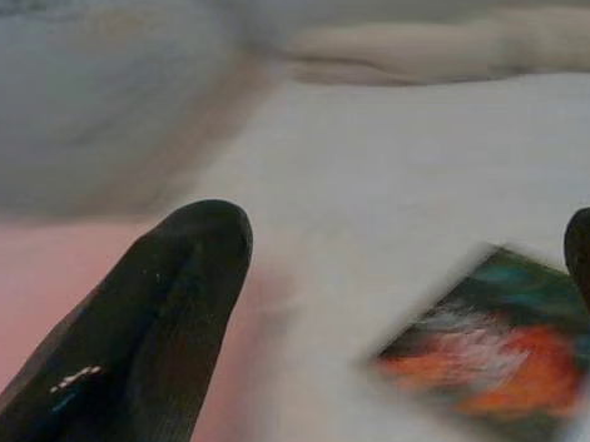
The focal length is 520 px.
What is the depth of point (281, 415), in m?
0.36
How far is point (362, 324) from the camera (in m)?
0.44
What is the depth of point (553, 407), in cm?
35.1
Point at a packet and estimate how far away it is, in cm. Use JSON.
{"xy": [499, 351], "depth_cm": 39.7}
